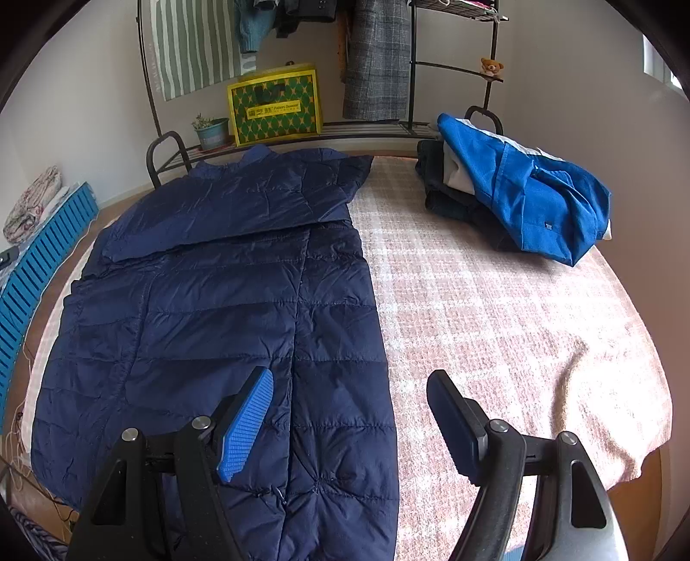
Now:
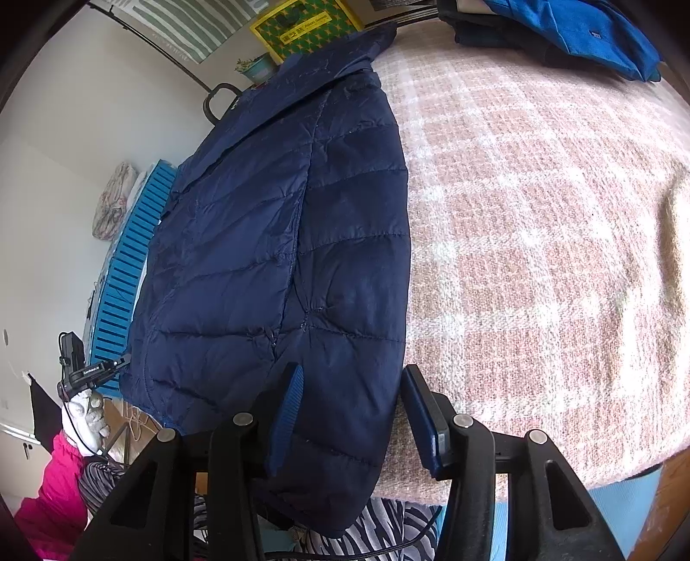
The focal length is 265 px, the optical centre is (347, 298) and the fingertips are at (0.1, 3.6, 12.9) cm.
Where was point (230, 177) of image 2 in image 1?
[193, 292]
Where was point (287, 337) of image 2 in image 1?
[299, 498]
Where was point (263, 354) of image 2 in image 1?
[274, 509]
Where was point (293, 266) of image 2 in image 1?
[290, 436]
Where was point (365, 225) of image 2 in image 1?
[363, 416]
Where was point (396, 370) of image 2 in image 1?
[395, 516]
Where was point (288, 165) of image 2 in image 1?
[272, 321]
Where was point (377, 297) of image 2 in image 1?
[382, 475]
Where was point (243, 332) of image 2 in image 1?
[244, 488]
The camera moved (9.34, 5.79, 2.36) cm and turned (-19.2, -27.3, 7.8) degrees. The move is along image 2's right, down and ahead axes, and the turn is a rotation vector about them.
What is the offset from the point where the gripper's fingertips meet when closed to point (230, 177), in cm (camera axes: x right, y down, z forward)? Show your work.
Same point in image 1: (193, 292)
Lens distortion: noticeable, but triangulation still works here
With the camera's turn undone = (193, 292) rotated by (19.2, 27.3, -7.8) degrees = (325, 217)
Disparity in x = 325 - 230 = 95 px
Pixels from centre = 325 - 347 = -22 px
Depth = (focal length * move right - pixels from centre * move ahead) / disparity = (265 * 9.34 - (-22) * 2.36) / 95 = (2475.1 - (-51.92)) / 95 = 2527.02 / 95 = 26.6 cm
Right of the camera ≈ -13.8 cm
Down from the camera ≈ -14.2 cm
From the fingertips = (right, down, depth) - fingertips = (-13.8, -14.2, 26.6) - (0.1, 3.6, 12.9) = (-13.9, -17.8, 13.7) cm
Between the fingers? no
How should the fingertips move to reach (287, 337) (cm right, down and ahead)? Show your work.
Same point in image 1: (299, 498)
Lens distortion: noticeable, but triangulation still works here
With the camera's turn undone = (299, 498) rotated by (19.2, 27.3, -7.8) degrees = (446, 384)
Disparity in x = 446 - 287 = 159 px
Pixels from centre = 446 - 347 = 99 px
Depth = (focal length * move right - pixels from centre * move ahead) / disparity = (265 * 9.34 - 99 * 2.36) / 159 = (2475.1 - 233.64) / 159 = 2241.46 / 159 = 14.1 cm
Right of the camera = (x - centre x) * depth / focal length = (287 - 347) * 14.1 / 265 = -3.2 cm
Down from the camera = (y - centre y) * depth / focal length = (337 - 298) * 14.1 / 265 = 2.1 cm
From the fingertips = (right, down, depth) - fingertips = (-3.2, 2.1, 14.1) - (0.1, 3.6, 12.9) = (-3.3, -1.5, 1.2) cm
Between the fingers? no
